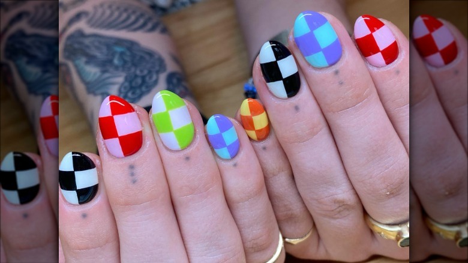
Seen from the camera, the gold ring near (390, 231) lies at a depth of 0.167 m.
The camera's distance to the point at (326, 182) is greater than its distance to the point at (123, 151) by 0.027 m.
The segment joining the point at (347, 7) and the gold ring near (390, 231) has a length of 0.068 m.
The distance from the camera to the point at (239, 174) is 0.161 m.
